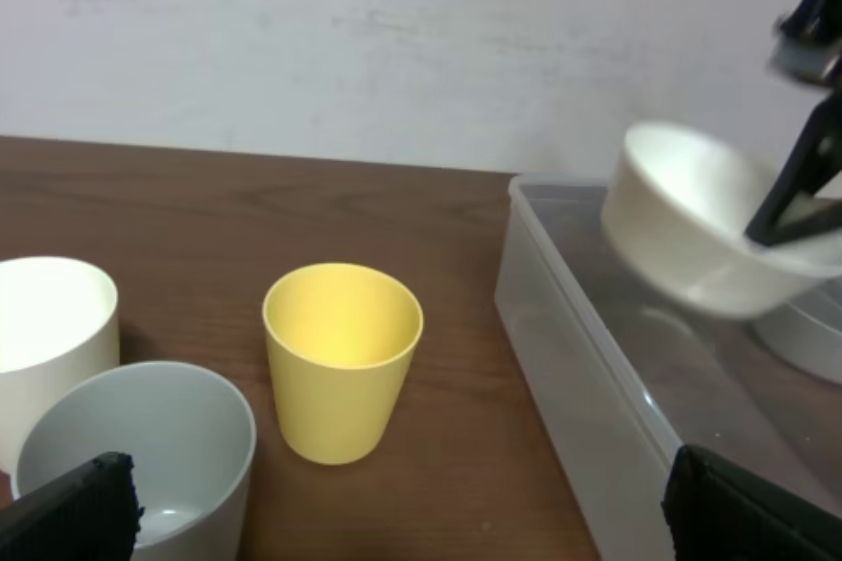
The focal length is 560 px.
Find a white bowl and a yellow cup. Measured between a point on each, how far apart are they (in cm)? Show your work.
White bowl: pixel (666, 236), depth ≈ 27.3 cm
Yellow cup: pixel (343, 315), depth ≈ 30.2 cm
Gap in the image plane ≈ 16.7 cm
Depth gap = 30.2 - 27.3 = 2.9 cm
Distance = √(gap in the image plane² + depth gap²) = √(16.7² + 2.9²) = 16.9 cm
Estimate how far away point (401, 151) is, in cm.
60.5
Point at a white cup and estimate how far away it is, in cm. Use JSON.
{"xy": [12, 329], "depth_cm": 26.6}
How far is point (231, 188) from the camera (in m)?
0.52
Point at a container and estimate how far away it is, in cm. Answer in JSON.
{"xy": [810, 433], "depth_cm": 35.7}
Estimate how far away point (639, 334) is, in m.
0.42
